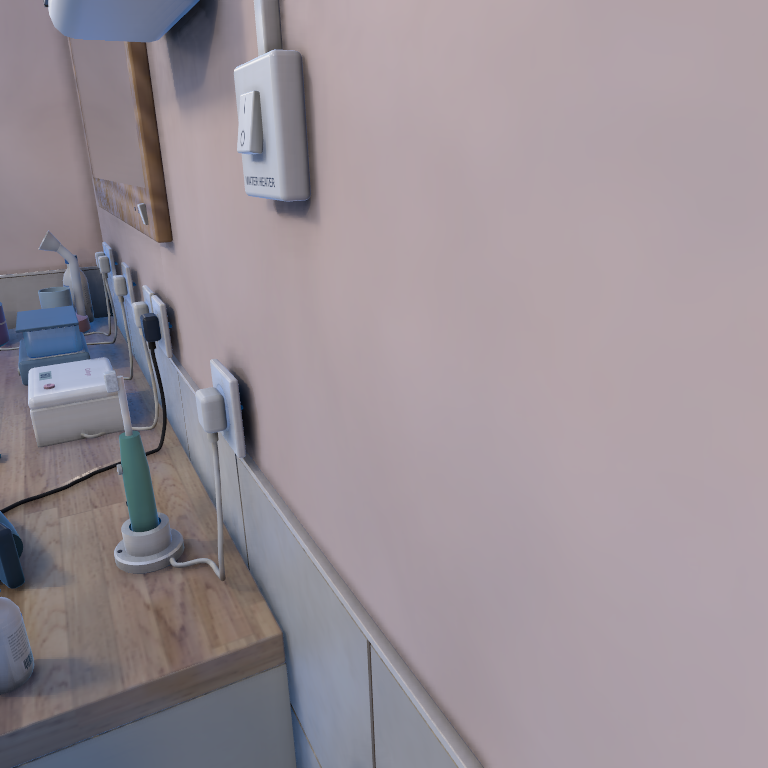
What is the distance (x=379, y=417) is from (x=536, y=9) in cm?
22.2

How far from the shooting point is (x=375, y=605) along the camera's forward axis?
431 mm

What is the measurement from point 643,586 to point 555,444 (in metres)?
0.055

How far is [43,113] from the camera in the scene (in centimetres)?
179.9

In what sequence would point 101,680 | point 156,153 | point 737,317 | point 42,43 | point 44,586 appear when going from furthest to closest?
point 42,43 > point 156,153 > point 44,586 > point 101,680 > point 737,317

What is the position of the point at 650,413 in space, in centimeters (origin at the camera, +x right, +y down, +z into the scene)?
(8.0, 0.9, 19.3)

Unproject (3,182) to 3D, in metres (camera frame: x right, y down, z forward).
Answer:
(-1.069, -0.566, 1.802)

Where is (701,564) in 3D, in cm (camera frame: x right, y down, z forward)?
(9.2, 5.2, 18.6)

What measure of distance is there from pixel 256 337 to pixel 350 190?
0.837ft

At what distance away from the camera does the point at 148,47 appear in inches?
30.63

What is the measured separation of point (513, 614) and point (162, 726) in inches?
19.16

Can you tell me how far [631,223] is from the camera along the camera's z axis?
0.187 meters

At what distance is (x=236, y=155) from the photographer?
20.87 inches

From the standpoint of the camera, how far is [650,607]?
207 millimetres

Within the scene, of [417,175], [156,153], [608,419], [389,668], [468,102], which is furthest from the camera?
[156,153]

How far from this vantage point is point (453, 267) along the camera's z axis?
0.274m

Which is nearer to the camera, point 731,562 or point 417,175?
point 731,562

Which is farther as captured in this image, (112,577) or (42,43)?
(42,43)

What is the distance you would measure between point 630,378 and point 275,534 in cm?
47.7

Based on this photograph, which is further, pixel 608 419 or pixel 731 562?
pixel 608 419

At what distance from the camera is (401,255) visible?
31.2 centimetres

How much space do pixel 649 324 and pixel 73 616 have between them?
0.694m

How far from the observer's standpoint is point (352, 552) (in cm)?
45.3
